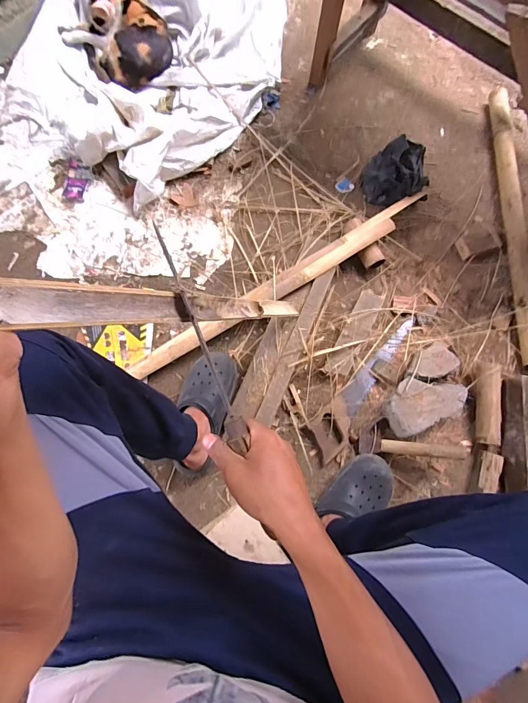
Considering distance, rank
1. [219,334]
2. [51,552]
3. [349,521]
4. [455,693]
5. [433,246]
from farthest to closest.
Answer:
[433,246] → [219,334] → [349,521] → [455,693] → [51,552]

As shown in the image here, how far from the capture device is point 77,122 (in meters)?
1.019

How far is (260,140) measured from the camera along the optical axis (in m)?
1.023

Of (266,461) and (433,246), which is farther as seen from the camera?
(433,246)

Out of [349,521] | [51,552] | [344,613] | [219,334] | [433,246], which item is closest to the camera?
[51,552]

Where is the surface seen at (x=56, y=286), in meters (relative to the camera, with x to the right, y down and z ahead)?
(-0.152, -0.048, 0.269)

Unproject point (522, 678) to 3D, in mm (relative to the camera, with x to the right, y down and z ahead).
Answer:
(531, 673, 754)

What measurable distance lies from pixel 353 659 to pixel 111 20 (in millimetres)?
1490

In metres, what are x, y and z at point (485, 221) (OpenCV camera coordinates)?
(0.598, -0.352, 0.992)

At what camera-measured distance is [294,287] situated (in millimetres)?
888

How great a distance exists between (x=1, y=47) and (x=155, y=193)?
630 mm

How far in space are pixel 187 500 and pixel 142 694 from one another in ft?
1.718

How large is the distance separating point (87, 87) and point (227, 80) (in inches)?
15.94

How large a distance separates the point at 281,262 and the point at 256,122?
44.0 cm

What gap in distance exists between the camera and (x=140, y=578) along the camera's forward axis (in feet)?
1.331

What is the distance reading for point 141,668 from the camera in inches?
13.17

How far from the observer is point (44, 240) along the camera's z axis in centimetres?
96.2

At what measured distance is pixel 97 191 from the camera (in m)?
0.993

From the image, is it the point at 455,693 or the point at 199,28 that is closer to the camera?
the point at 455,693

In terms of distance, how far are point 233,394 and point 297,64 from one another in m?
1.024

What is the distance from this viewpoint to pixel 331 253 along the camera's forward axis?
0.897 m

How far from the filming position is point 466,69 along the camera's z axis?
1.151m

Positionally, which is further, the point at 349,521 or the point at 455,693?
the point at 349,521
